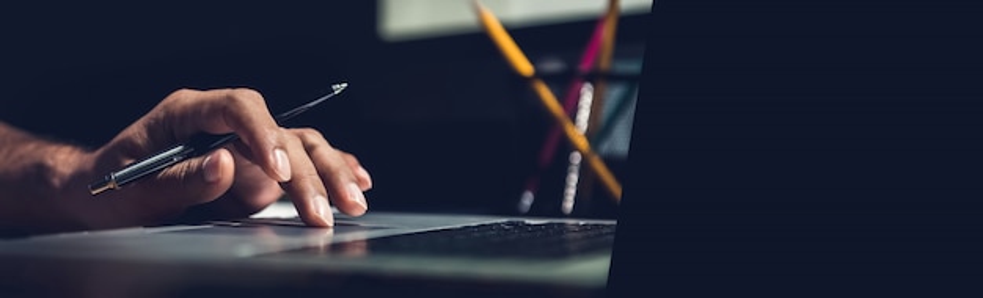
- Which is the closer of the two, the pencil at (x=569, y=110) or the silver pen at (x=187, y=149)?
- the silver pen
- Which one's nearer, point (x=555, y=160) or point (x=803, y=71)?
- point (x=803, y=71)
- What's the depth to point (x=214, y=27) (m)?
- 1.266 m
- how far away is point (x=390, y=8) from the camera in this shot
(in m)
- 1.163 m
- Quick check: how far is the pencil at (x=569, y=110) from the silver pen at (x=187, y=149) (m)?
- 0.369 m
